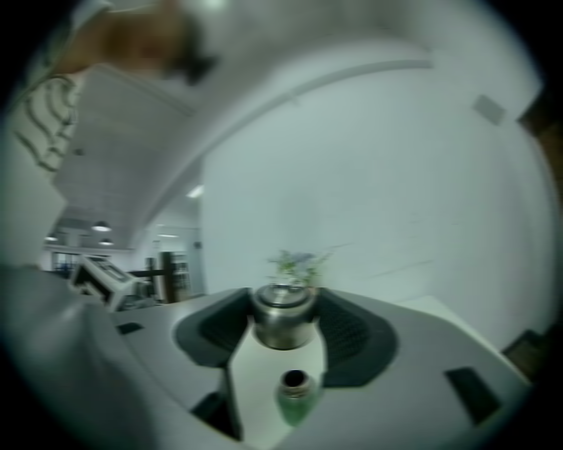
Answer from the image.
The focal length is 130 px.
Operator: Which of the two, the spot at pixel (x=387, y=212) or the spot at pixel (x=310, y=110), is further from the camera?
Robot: the spot at pixel (x=310, y=110)
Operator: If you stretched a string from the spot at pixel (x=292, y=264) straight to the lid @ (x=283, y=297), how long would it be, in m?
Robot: ~0.449 meters
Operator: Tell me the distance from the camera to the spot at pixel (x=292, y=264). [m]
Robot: ~0.520 meters
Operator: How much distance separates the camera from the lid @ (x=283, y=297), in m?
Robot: ~0.086 meters
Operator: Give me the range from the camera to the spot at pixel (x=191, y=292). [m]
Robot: ~3.632 meters
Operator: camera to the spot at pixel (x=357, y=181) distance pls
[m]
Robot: ~0.533 meters
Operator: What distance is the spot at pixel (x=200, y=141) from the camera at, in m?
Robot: ~1.208 meters
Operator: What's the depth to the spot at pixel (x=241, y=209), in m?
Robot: ~0.828 meters
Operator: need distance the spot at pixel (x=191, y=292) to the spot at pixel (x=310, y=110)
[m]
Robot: ~5.273 meters
